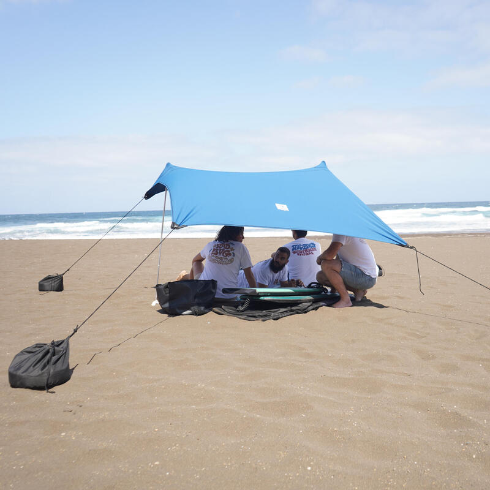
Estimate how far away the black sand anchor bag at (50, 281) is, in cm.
553.5
